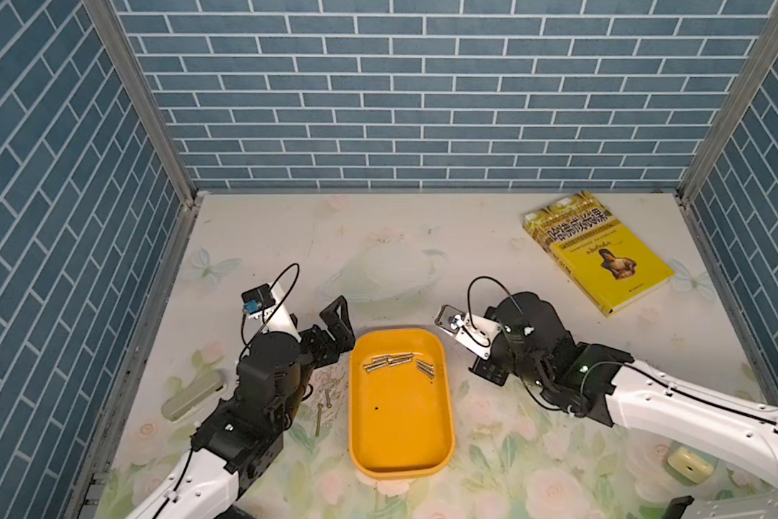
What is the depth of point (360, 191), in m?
1.283
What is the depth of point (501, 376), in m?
0.752
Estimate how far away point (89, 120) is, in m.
0.898
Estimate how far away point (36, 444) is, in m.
0.774
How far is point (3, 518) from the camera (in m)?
0.713
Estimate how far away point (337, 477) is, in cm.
83.3
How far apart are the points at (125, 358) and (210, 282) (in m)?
0.207
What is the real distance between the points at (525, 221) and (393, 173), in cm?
32.9
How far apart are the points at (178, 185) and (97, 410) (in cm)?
52.0
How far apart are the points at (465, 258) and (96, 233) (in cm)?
69.5
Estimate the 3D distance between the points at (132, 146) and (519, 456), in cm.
92.7
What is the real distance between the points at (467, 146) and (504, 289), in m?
0.622
